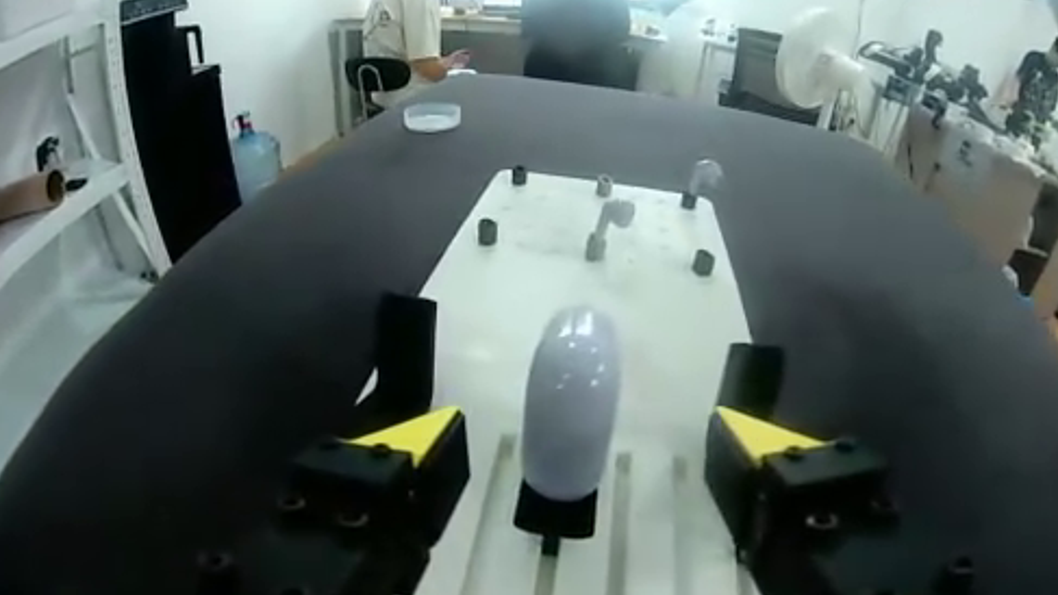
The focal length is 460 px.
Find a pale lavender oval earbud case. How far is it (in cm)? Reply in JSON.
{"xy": [570, 402], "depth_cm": 10.2}
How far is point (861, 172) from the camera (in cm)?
48.8
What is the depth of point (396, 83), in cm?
150.2
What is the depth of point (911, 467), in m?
0.141
